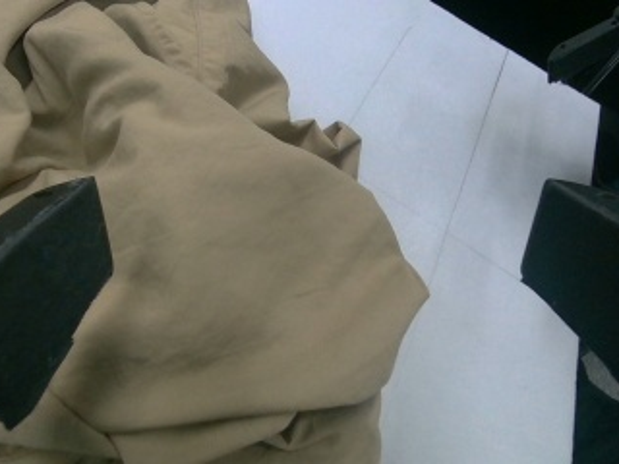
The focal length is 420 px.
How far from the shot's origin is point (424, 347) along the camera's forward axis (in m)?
0.236

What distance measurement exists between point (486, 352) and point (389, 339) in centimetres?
13.1

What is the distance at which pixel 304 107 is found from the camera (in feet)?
0.949

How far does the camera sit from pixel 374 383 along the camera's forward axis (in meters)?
0.144

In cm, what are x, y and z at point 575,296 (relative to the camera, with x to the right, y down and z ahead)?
(5.0, 1.2, 8.1)

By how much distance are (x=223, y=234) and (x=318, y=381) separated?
54mm

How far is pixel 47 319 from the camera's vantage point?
6.6cm

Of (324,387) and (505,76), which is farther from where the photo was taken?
(505,76)

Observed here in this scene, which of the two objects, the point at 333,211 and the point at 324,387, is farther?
the point at 333,211

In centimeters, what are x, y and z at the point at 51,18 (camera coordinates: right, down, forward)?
(-10.3, -8.5, 16.1)

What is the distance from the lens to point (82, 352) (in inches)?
4.26

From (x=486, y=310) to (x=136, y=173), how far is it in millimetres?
224

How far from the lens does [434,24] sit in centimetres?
39.6

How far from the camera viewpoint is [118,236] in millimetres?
120

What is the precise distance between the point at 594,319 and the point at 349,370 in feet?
0.249

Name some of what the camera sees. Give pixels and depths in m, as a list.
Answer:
- white cover (461, 153): 0.325 m
- tan garment (248, 252): 0.135 m

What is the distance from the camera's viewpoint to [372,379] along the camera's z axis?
0.466 feet

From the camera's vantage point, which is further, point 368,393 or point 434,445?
point 434,445
